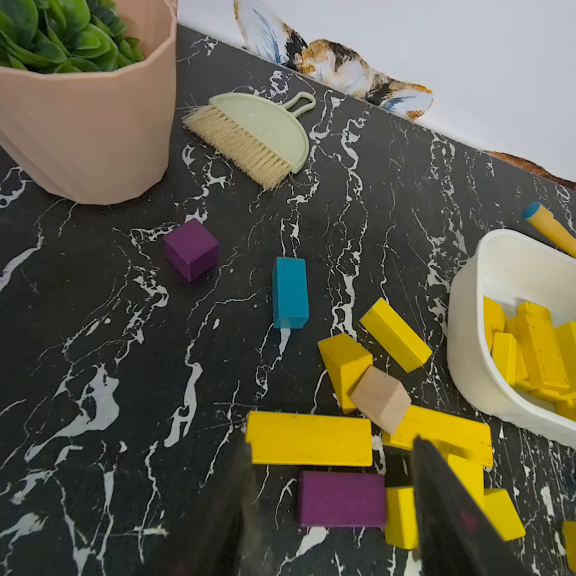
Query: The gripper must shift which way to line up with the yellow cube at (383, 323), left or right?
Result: right
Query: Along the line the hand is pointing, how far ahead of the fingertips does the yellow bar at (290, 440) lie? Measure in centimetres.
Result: 9.2 centimetres
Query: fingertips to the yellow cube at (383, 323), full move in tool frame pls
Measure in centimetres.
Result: 4.0 centimetres to the right; 7.7 centimetres down; 16.9 centimetres forward
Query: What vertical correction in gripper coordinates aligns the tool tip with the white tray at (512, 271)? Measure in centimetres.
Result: 7.3 centimetres down
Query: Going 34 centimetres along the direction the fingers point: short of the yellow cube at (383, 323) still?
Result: nope
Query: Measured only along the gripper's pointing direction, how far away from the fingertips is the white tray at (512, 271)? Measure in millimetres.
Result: 250 millimetres
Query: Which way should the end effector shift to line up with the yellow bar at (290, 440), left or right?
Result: left
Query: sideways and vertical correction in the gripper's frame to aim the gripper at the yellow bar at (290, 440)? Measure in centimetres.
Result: 3.0 centimetres to the left; 11.2 centimetres down
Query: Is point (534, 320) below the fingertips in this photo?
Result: nope
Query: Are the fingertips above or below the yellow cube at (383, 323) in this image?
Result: below
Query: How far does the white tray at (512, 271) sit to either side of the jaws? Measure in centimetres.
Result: 18.7 centimetres to the right
